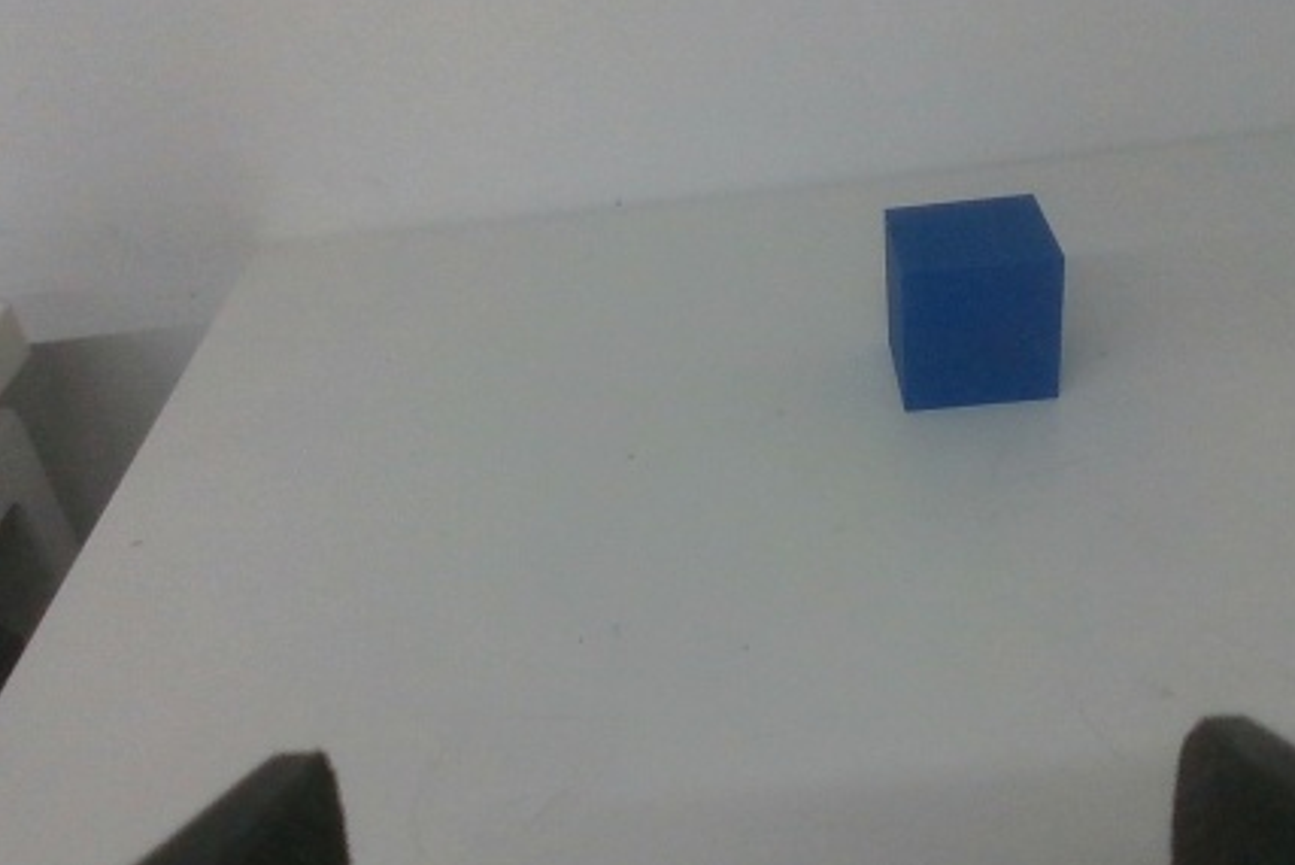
Which thirds line could the blue cube at (972,247) reach without crossing the centre of the frame: right or left? Answer: right
The blue cube at (972,247) should sit in the middle of the final image. Trimming is not allowed, only adding canvas: which side, left or right? Answer: right
